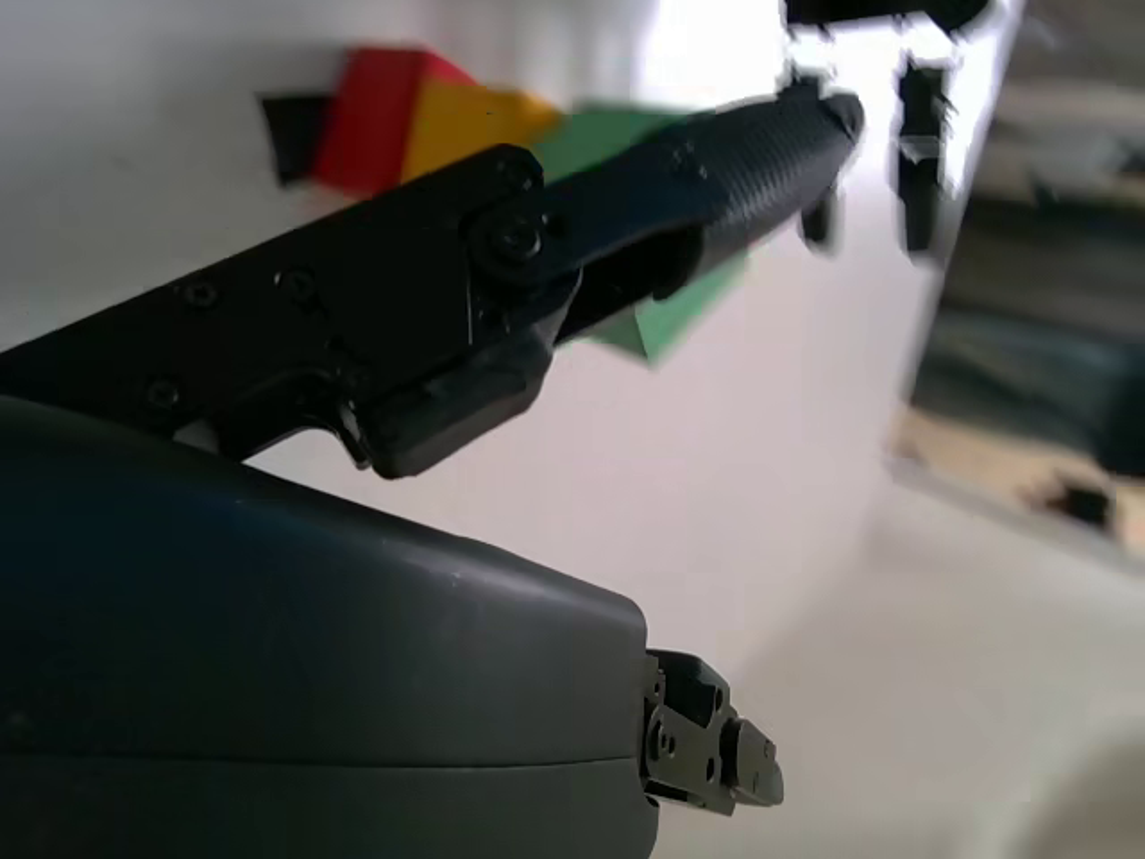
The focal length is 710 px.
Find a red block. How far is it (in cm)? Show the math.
Location: (360, 161)
Edge pixels: (328, 183), (425, 50)
Size in pixels = √((425 - 328)² + (183 - 50)²) = 165 px
True size ≈ 5.5 cm
Depth = focal length · true size / size in pixels = 710 · 5.5 / 165 = 23.7 cm
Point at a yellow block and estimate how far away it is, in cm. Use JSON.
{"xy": [462, 120], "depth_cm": 19.8}
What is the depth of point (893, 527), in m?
1.121
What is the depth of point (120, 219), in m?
0.209
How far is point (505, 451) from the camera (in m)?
0.363
